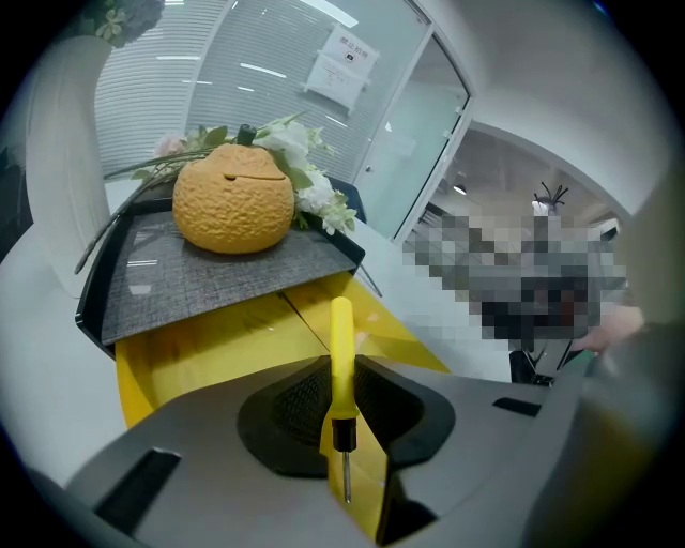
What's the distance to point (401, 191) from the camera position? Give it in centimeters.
That's 164.9 cm.
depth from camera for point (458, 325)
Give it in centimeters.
Depth: 26.7 cm.
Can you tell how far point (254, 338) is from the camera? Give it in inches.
Its depth is about 4.8 in.
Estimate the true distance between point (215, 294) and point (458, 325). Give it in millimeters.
My estimate is 365 mm.
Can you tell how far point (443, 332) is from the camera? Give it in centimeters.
It's 23.5 cm away.
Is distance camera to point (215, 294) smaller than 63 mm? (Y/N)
N
